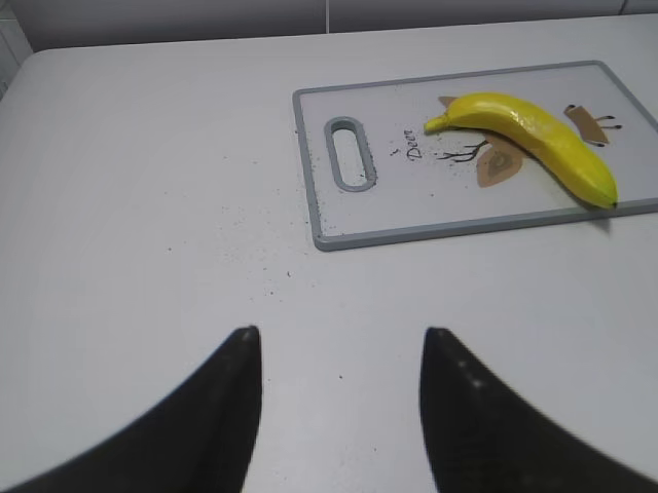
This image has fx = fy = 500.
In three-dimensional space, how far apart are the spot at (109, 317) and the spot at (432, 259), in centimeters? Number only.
25.8
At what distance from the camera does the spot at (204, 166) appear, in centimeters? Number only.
49.5
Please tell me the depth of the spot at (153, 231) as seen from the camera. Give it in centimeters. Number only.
44.4
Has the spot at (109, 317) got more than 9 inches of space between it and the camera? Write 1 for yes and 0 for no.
1
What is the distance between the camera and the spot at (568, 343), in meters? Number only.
0.368
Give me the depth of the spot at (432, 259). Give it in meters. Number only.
0.419
